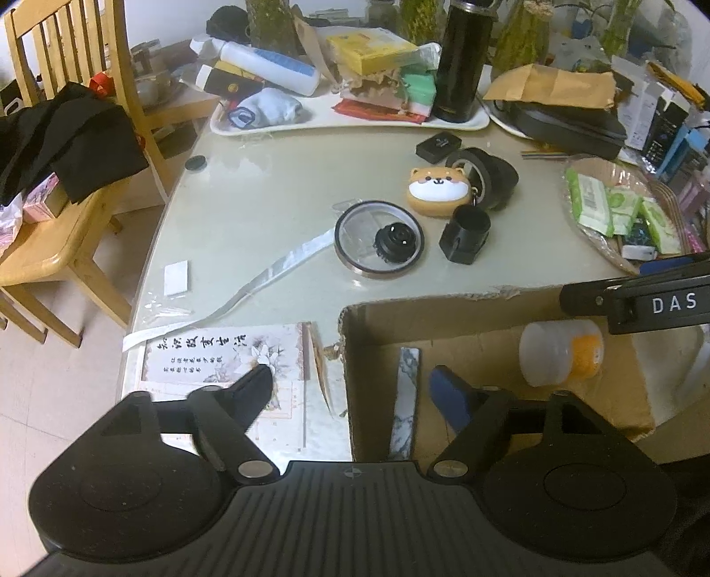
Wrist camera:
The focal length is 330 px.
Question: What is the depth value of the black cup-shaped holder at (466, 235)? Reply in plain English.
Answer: The camera is 28.2 centimetres from the black cup-shaped holder at (466, 235).

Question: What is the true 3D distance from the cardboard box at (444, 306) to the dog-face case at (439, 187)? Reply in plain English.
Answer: It's about 14.7 centimetres.

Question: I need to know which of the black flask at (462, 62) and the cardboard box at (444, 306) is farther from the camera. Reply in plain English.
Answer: The black flask is further.

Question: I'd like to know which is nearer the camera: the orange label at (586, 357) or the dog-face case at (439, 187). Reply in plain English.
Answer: Should be the orange label.

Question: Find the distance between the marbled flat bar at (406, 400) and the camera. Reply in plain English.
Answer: Somewhere near 23.7 centimetres.

